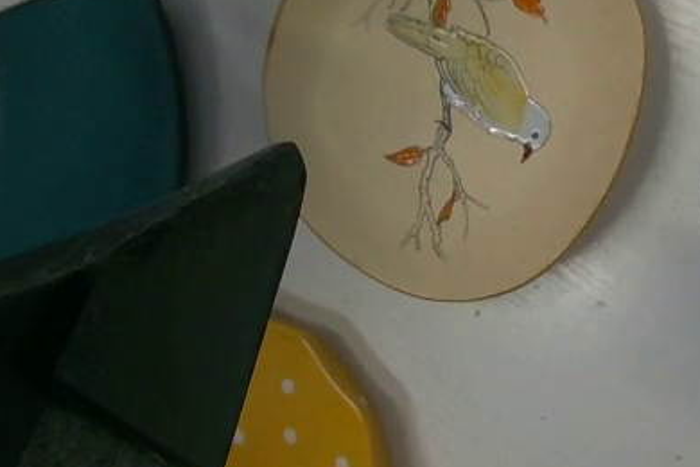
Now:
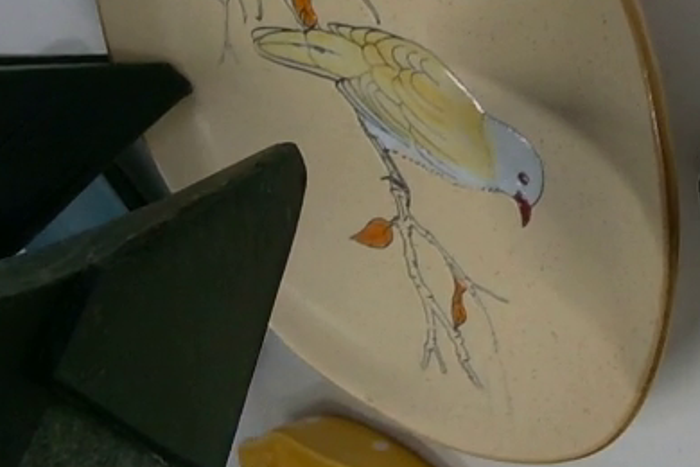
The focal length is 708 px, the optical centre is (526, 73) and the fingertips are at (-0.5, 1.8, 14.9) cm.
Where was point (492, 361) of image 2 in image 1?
[458, 244]
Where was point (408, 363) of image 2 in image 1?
[391, 242]
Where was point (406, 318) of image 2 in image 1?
[402, 214]
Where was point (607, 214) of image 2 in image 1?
[581, 162]
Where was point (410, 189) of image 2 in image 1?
[452, 131]
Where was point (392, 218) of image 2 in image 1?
[426, 147]
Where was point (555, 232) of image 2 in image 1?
[541, 168]
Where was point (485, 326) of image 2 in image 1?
[462, 222]
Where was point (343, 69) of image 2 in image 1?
[446, 52]
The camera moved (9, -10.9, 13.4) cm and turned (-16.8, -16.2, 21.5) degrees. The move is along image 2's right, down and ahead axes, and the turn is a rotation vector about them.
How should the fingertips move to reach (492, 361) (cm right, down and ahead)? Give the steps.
Match in image 1: (458, 244)
Lens distortion: small
Without the rotation = (458, 244) rotated by (16.8, 16.2, -21.5) degrees = (685, 13)
Shift in y = 13 - 361 = -348 px
Pixels from centre = 13 - 73 = -60 px
Depth = (focal length × move down - pixels from centre × move ahead) / shift = (708 × (-10.9) - (-60) × 13.4) / (-348) = (-7717.2 - (-804)) / (-348) = -6913.2 / (-348) = 19.9 cm
Right of the camera = (x - centre x) × depth / focal length = (492 - 526) × 19.9 / 708 = -1.0 cm
Down from the camera = (y - centre y) × depth / focal length = (361 - 73) × 19.9 / 708 = 8.1 cm
Offset = (right, down, depth) - fingertips = (-1.0, 8.1, 19.9) - (-0.5, 1.8, 14.9) = (-0.5, 6.3, 5.0) cm
Is that point where the fingertips would close? no
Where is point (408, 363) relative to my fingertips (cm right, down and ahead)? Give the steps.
Match in image 1: (391, 242)
Lens distortion: small
Without the rotation = (391, 242) rotated by (16.8, 16.2, -21.5) degrees = (621, 34)
Shift in y = 34 - 363 = -329 px
Pixels from centre = 34 - 73 = -39 px
Depth = (focal length × move down - pixels from centre × move ahead) / shift = (708 × (-10.9) - (-39) × 13.4) / (-329) = (-7717.2 - (-522.6)) / (-329) = -7194.6 / (-329) = 21.9 cm
Right of the camera = (x - centre x) × depth / focal length = (408 - 526) × 21.9 / 708 = -3.6 cm
Down from the camera = (y - centre y) × depth / focal length = (363 - 73) × 21.9 / 708 = 9.0 cm
Offset = (right, down, depth) - fingertips = (-3.6, 9.0, 21.9) - (-0.5, 1.8, 14.9) = (-3.1, 7.2, 7.0) cm
Is that point where the fingertips would close? no
